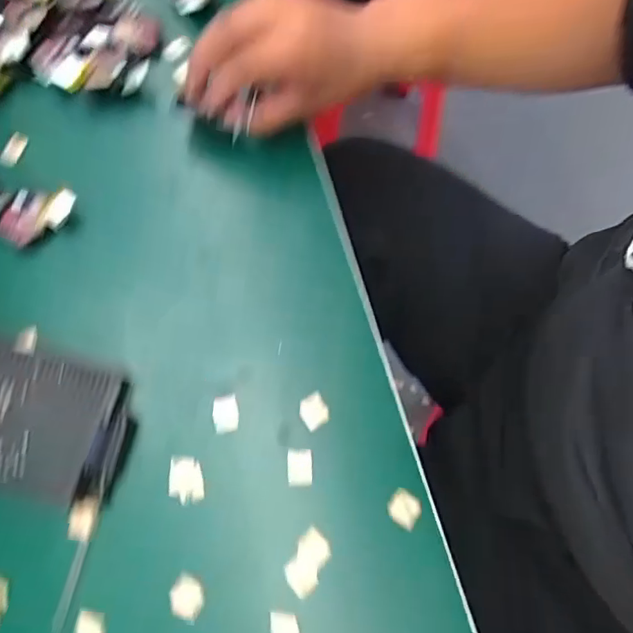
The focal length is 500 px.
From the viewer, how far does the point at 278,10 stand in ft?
1.130

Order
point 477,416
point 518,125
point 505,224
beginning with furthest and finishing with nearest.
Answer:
point 518,125 > point 505,224 > point 477,416

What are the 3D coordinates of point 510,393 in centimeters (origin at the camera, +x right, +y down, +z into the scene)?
(18.0, 7.2, 47.0)

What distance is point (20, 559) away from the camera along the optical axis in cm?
29.8

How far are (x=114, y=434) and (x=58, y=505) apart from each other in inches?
2.06

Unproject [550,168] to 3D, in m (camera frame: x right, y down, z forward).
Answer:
(0.298, -0.188, 0.656)

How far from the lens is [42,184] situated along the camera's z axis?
0.403 meters

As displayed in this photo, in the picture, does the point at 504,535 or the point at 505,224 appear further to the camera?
the point at 505,224

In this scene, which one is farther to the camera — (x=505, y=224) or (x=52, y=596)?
(x=505, y=224)

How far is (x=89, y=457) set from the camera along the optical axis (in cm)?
31.3

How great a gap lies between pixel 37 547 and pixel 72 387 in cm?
9.9

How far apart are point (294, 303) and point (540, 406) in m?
0.257

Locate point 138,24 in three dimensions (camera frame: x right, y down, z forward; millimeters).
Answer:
(-156, -256, 444)

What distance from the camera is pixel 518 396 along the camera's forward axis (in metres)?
0.468

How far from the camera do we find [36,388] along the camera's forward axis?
32.4 cm

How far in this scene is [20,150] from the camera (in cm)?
40.2

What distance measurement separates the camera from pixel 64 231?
37.8 centimetres

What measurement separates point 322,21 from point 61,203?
0.229 metres

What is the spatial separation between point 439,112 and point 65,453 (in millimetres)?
548

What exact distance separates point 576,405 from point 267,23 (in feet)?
1.062

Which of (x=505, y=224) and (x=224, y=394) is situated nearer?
(x=224, y=394)

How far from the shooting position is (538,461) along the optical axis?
456 millimetres

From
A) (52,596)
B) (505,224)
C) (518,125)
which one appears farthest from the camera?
(518,125)
